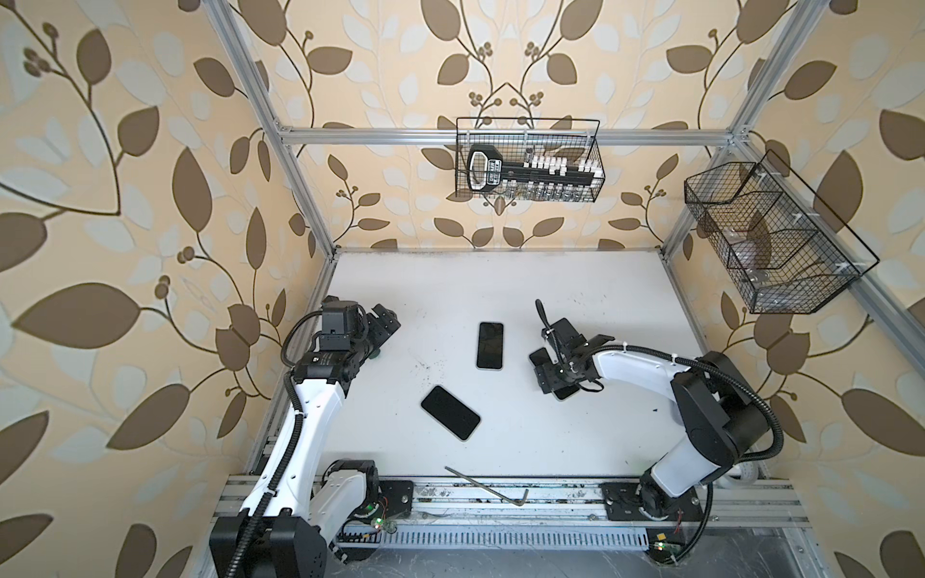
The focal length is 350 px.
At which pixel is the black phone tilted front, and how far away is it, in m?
(454, 414), 0.869 m
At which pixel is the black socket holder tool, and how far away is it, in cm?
(541, 177), 84.6 cm
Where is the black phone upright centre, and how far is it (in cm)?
(490, 344), 98.7 cm
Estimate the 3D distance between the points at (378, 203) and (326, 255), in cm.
30.0
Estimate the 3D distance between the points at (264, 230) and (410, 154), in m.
0.434
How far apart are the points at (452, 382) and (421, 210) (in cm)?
55.1
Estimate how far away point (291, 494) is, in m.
0.407
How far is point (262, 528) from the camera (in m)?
0.411
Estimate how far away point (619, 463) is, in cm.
80.9
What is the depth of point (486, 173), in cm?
85.6
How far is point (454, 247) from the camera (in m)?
1.255
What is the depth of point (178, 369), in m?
0.653
